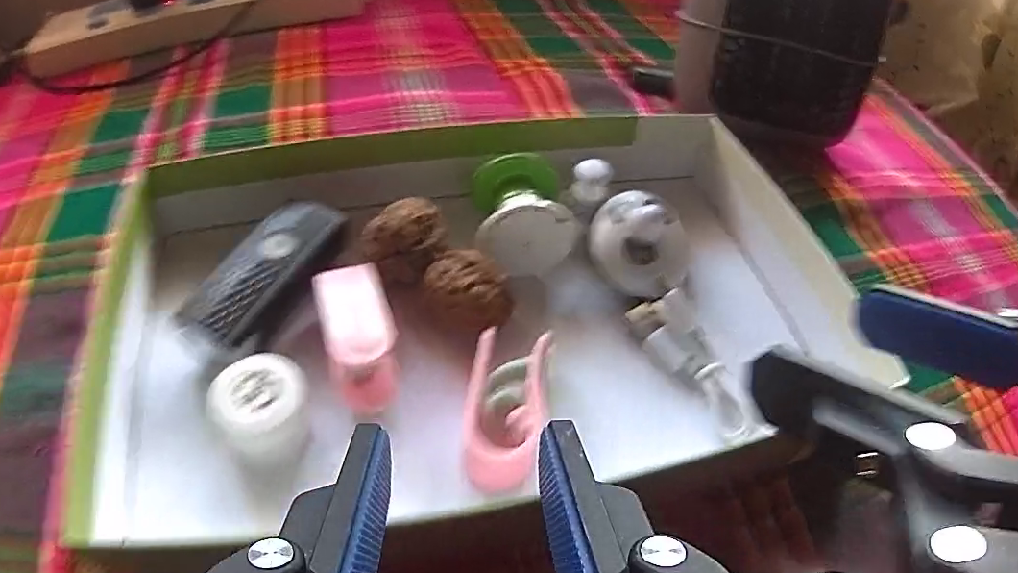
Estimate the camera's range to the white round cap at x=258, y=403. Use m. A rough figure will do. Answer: That's 0.15 metres.
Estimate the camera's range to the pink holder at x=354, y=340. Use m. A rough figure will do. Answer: That's 0.16 metres.
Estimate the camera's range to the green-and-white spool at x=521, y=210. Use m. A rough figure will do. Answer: That's 0.19 metres.
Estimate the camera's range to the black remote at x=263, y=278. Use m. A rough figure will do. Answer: That's 0.18 metres.
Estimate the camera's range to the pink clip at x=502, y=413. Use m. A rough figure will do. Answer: That's 0.16 metres.
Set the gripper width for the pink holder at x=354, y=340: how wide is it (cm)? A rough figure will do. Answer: 2 centimetres or so.
